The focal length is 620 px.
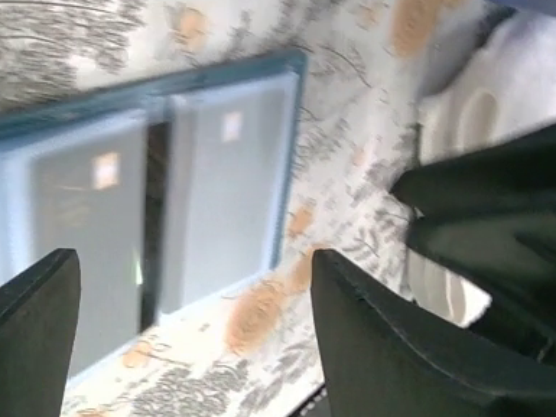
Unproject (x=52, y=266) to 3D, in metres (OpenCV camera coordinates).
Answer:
(-0.047, 0.012, 0.125)

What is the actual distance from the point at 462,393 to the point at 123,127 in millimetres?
142

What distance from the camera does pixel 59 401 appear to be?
126 mm

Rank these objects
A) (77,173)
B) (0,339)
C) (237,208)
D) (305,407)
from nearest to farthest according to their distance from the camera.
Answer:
(0,339), (77,173), (237,208), (305,407)

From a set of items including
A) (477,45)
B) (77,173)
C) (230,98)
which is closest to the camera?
(77,173)

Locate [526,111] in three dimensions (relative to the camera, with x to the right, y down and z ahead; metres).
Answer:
(0.140, -0.056, 0.370)

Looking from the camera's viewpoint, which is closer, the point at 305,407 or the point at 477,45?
the point at 477,45

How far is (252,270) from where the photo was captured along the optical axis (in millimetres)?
276

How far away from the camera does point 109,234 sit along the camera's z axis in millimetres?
198

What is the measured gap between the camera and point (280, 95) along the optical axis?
0.800 feet

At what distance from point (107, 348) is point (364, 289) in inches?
5.42

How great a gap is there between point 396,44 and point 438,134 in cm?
7.3

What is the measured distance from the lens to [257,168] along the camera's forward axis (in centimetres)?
24.8

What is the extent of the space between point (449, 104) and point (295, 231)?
11.8cm

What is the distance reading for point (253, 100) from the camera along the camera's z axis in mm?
230

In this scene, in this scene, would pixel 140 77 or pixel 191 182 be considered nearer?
pixel 140 77

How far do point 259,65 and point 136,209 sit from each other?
0.074 metres

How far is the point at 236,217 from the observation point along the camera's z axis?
9.87 inches

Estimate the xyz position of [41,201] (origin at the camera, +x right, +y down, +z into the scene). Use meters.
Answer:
(-0.068, -0.002, 0.171)

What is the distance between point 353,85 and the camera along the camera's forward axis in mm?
295

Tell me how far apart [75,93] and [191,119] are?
1.71 inches

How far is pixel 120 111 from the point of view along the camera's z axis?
185mm

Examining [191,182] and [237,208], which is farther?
[237,208]
